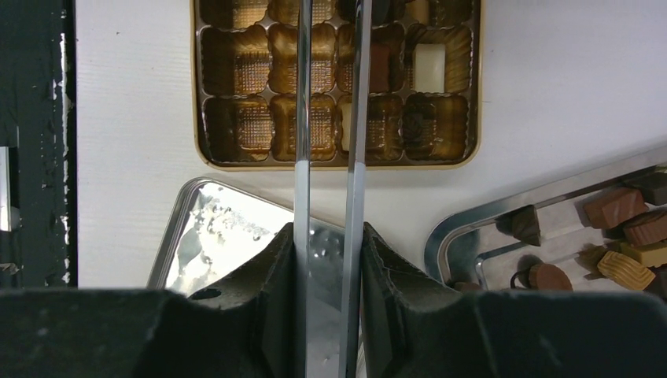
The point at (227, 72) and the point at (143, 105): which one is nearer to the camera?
The point at (227, 72)
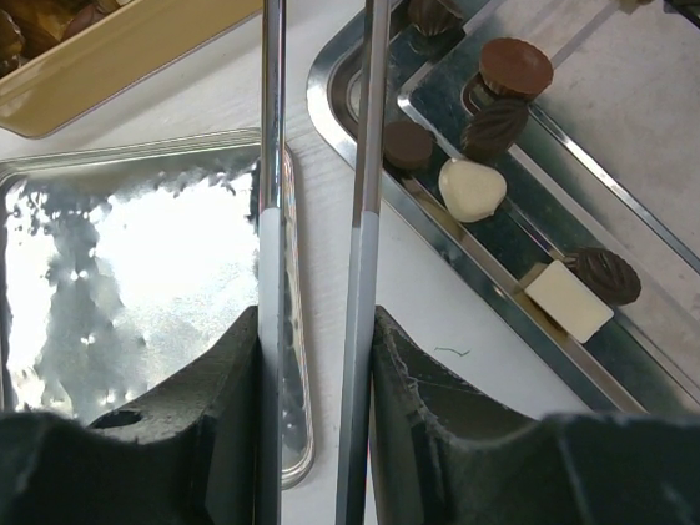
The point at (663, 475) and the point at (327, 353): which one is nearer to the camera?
The point at (663, 475)
